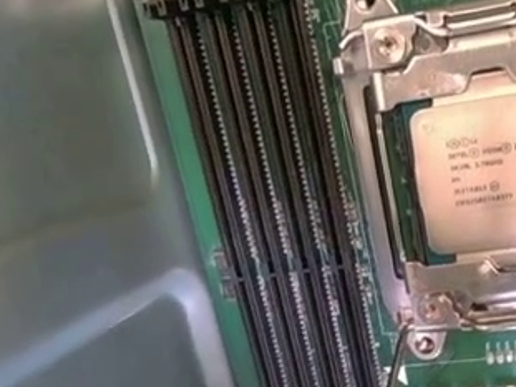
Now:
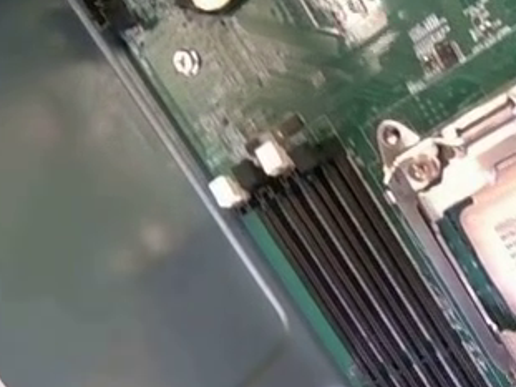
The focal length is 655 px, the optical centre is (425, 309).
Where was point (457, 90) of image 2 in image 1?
out of view
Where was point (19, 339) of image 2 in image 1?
out of view
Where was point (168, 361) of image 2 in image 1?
out of view
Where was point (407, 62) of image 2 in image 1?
out of view
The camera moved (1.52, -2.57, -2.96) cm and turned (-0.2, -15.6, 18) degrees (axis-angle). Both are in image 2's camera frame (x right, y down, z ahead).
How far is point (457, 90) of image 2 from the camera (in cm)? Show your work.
Match in image 1: out of view, so can't triangulate
Depth by eye ≈ 18.5 cm
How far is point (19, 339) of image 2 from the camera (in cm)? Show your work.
Match in image 1: out of view, so can't triangulate
Depth by eye ≈ 14.5 cm
